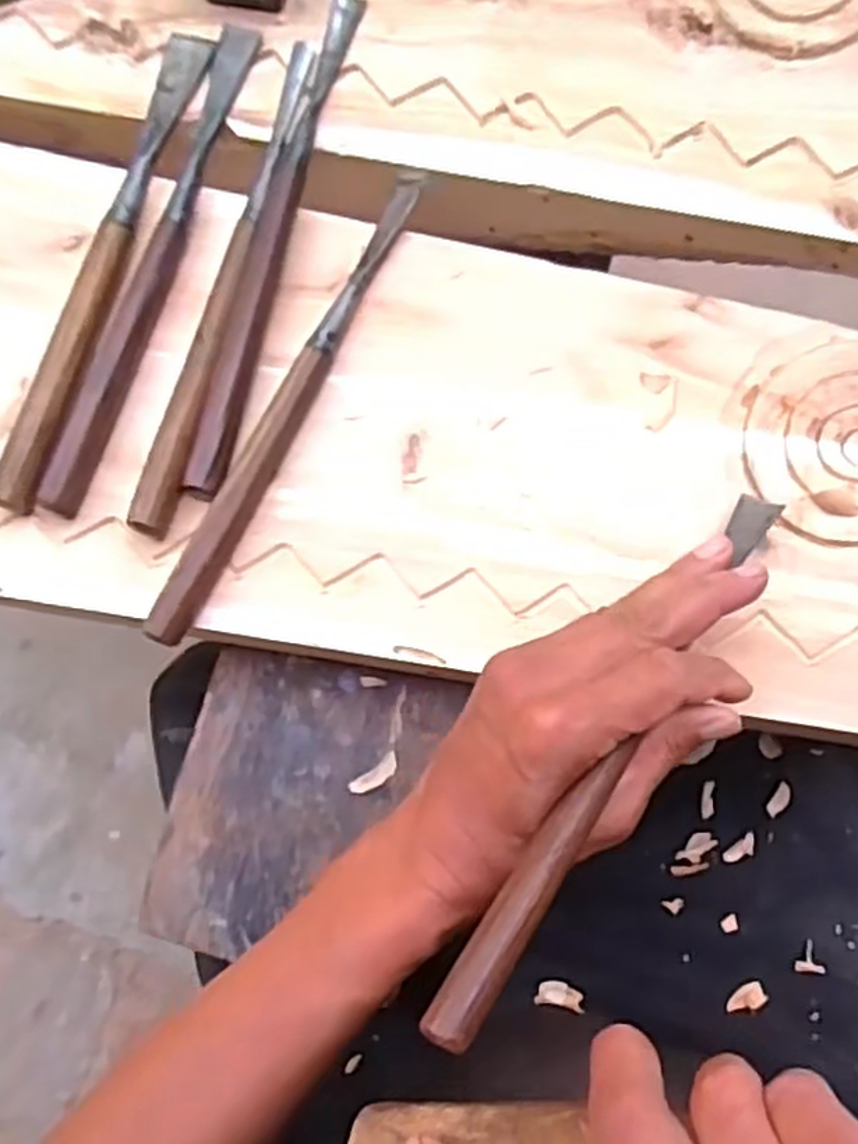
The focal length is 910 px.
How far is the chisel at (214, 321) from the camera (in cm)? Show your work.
Edges: (308, 42), (142, 535)
Real span ≈ 24.8 cm
Span in the image = √((308 - 142)² + (535 - 42)²) = 520 px
Distance from the camera = focal length × real span / span in the image = 910 × 24.8 / 520 = 43.4 cm
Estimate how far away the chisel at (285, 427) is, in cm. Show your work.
Edges: (417, 173), (156, 643)
Real span ≈ 25.2 cm
Span in the image = √((417 - 156)² + (643 - 173)²) = 538 px
Distance from the camera = focal length × real span / span in the image = 910 × 25.2 / 538 = 42.6 cm
